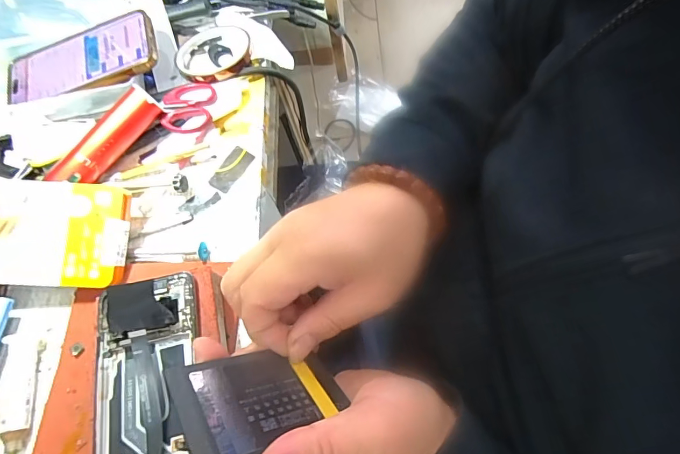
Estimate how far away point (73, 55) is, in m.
0.422
